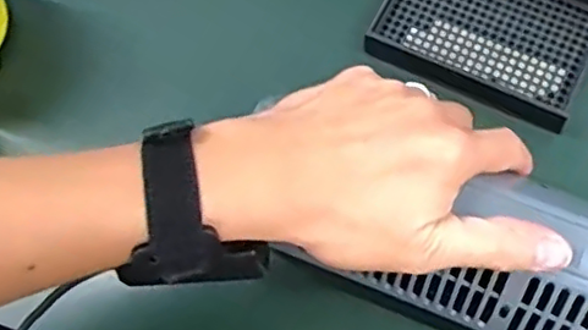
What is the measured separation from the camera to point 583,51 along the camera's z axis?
44.6 centimetres

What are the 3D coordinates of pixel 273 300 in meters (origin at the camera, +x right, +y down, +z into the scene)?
(-0.011, 0.079, 0.442)

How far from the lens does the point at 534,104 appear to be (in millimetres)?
437

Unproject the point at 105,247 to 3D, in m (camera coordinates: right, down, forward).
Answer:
(-0.074, 0.032, 0.303)

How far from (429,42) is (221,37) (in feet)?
0.57

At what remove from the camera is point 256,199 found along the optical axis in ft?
1.02

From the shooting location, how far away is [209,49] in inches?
22.38

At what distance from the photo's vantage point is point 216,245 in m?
0.31

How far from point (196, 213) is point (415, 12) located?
236 millimetres

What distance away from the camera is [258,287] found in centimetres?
44.5

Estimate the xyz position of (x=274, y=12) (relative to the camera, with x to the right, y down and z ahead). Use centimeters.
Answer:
(-1.4, -11.5, 55.1)

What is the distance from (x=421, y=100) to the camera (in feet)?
1.15

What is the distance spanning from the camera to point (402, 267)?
12.89 inches

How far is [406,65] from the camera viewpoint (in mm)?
461

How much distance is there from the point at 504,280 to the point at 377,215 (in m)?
0.08
